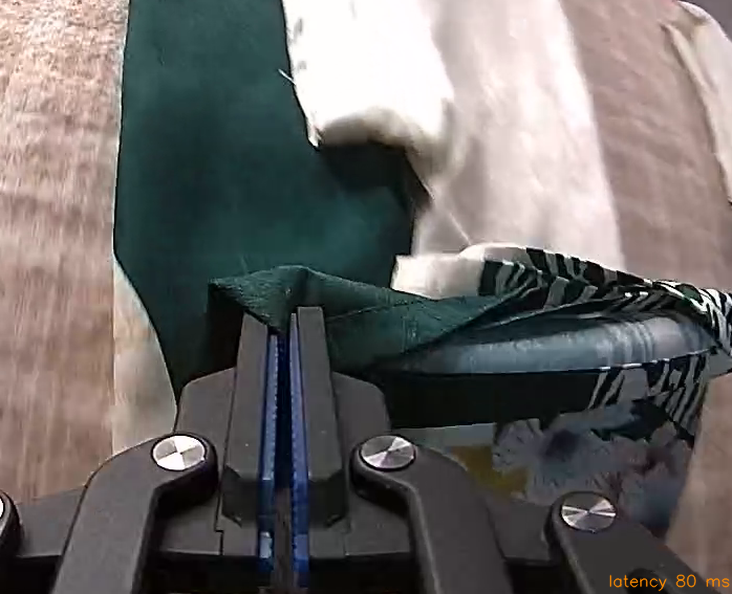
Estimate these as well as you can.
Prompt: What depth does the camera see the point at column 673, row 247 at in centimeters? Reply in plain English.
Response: The photo places the point at column 673, row 247 at a depth of 34.3 cm.

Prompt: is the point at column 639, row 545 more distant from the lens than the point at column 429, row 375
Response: Nope.

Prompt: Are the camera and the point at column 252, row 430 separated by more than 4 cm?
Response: Yep.

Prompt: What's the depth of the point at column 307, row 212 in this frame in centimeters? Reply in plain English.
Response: The point at column 307, row 212 is at a depth of 20.9 cm.

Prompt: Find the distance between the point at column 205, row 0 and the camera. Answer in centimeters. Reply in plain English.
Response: The z-distance from the camera to the point at column 205, row 0 is 21.0 cm.

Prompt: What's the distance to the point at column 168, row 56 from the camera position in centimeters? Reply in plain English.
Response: Looking through the camera, the point at column 168, row 56 is about 19.4 cm away.

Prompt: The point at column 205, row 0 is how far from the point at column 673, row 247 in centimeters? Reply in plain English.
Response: The segment joining the point at column 673, row 247 and the point at column 205, row 0 has a length of 28.4 cm.

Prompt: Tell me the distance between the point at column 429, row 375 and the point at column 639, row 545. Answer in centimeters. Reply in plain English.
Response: A straight line from the point at column 429, row 375 to the point at column 639, row 545 would be 7.9 cm long.

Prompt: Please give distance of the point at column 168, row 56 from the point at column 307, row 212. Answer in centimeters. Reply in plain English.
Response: Between the point at column 168, row 56 and the point at column 307, row 212, the distance is 7.0 cm.

